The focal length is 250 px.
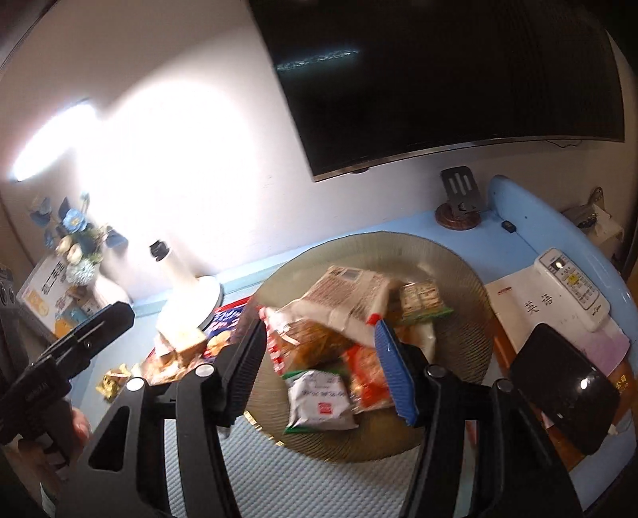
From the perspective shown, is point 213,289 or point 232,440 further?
point 213,289

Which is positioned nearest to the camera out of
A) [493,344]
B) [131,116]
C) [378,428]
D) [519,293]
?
[493,344]

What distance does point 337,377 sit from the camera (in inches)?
8.82

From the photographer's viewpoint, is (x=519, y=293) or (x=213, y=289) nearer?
(x=519, y=293)

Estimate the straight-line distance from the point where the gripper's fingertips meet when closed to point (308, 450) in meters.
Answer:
0.109

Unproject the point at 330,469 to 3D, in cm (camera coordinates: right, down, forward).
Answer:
(1.1, 19.8, 17.4)

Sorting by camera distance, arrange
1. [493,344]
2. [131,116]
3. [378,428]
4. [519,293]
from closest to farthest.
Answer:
[493,344] < [378,428] < [519,293] < [131,116]

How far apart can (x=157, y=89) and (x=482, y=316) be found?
54.8cm

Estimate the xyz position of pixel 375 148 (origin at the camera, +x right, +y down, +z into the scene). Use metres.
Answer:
(0.069, -0.141, 0.274)

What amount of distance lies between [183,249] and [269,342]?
0.336 meters

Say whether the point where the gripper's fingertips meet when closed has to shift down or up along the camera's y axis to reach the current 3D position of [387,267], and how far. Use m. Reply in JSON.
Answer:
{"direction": "up", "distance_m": 0.030}

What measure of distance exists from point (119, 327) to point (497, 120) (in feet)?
1.486

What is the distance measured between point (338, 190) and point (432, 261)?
22.2cm

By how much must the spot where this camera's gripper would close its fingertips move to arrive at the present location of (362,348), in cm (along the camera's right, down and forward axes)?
(3.9, 4.3, 8.7)

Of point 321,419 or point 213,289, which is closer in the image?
point 321,419

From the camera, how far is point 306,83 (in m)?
0.222

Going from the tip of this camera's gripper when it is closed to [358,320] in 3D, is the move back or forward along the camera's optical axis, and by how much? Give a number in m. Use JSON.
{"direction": "forward", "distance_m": 0.077}

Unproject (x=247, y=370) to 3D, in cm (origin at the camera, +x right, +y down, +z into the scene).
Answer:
(-2.6, 3.8, 7.9)

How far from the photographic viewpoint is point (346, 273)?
0.256m

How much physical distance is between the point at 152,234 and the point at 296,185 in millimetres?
331

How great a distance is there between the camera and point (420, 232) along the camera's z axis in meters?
0.412

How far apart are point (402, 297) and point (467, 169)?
29.8 centimetres

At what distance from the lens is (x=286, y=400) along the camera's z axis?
8.38 inches

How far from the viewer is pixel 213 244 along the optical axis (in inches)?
18.51

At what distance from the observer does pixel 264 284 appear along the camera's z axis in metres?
0.308

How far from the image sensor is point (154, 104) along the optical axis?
28.7cm

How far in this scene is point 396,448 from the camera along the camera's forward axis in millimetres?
129
